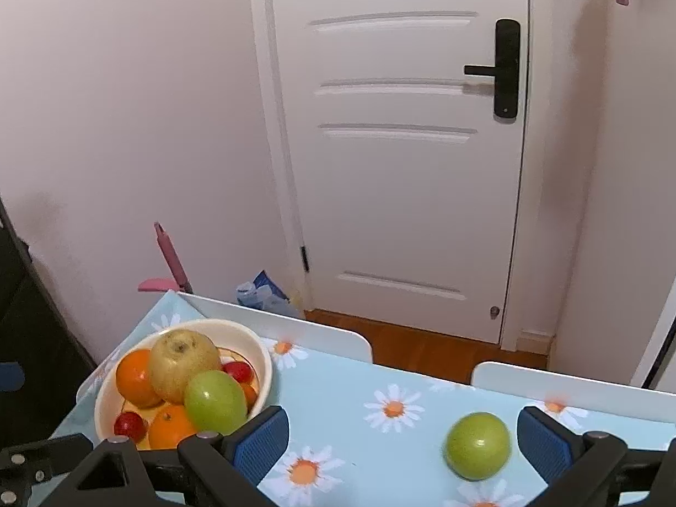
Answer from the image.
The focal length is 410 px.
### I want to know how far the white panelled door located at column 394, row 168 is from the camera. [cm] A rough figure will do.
120 cm

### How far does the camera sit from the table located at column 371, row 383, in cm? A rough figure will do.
40 cm

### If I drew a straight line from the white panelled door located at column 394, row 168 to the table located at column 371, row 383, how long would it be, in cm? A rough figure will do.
95 cm

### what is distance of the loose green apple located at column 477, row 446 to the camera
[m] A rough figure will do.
0.29 m

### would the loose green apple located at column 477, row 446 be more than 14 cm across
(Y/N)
N

